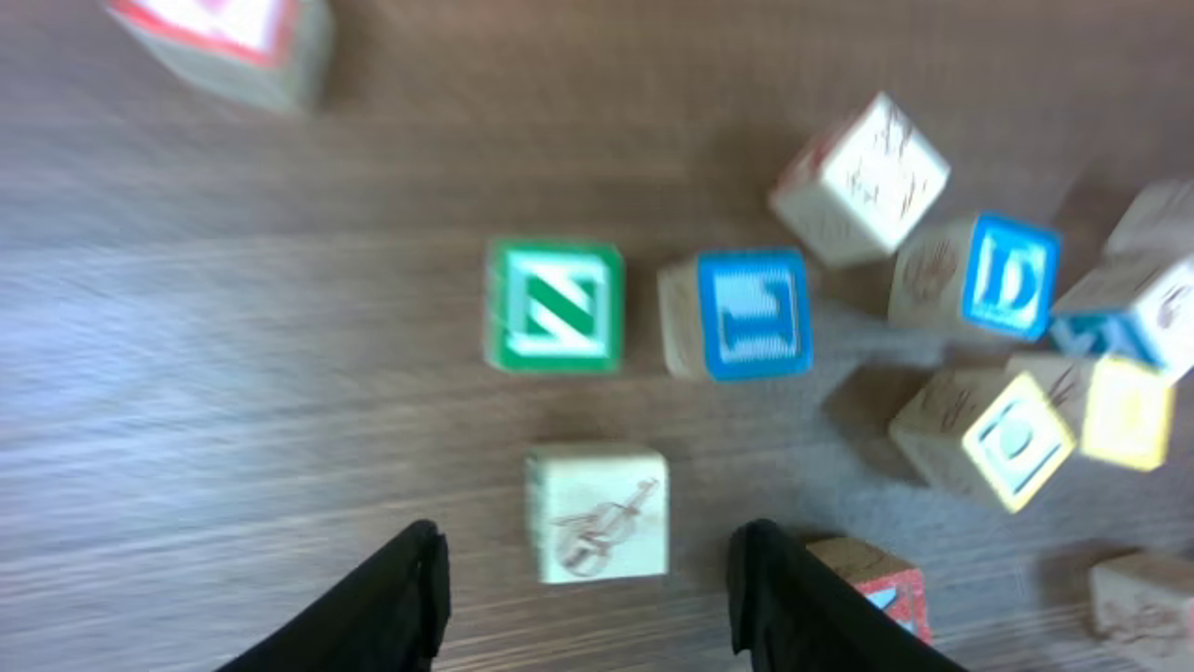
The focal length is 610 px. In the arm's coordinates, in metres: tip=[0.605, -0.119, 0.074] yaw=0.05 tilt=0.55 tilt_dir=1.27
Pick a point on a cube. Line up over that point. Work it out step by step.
Cube: at (855, 193)
Where the gripper would land: (549, 489)
Offset right in the image ≈ 0.082 m
Offset up in the image ≈ 0.078 m
Image right, in the arm's axes = (cos(yaw), sin(yaw)) = (cos(0.05), sin(0.05)) = (0.999, 0.050)
Image up, in the arm's axes = (-sin(yaw), cos(yaw)) = (-0.050, 0.999)
Move = offset right * image right + offset up * image up = 0.082 * (0.999, 0.050) + 0.078 * (-0.050, 0.999) = (0.078, 0.082) m
New position = tip + move = (0.605, -0.119) + (0.078, 0.082) = (0.683, -0.037) m
Distance to move = sqrt(0.078^2 + 0.082^2) = 0.113 m
Lined up to begin with (within 0.02 m)? 0.113 >= 0.02, so no
